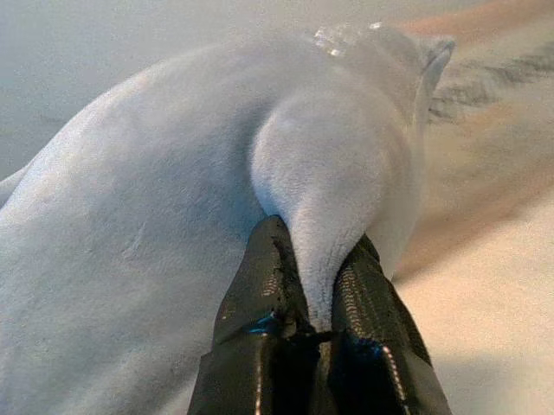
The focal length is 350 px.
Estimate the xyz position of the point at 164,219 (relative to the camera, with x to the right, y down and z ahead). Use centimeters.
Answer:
(-3.3, 0.4, 10.4)

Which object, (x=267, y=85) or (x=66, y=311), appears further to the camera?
(x=267, y=85)

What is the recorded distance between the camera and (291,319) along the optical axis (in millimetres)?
61

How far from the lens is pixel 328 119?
0.100 m

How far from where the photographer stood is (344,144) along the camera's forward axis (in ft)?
0.302

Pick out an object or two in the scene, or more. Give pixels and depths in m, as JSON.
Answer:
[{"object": "plush", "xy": [320, 172], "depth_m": 0.086}]

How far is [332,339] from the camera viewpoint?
64mm

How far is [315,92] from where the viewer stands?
0.117 m

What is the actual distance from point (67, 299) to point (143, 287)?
21 mm

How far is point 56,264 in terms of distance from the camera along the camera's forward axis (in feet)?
0.332

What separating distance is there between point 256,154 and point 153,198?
34 mm

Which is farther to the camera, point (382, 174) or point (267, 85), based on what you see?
point (267, 85)

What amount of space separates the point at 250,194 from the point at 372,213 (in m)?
0.038

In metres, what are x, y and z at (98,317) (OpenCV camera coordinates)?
(-0.046, 0.029, 0.091)

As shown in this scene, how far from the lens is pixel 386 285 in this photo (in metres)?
0.067

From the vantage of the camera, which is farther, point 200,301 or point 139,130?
point 139,130

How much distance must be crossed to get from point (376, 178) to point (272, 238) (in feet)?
0.106

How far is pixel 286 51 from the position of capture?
0.478 feet
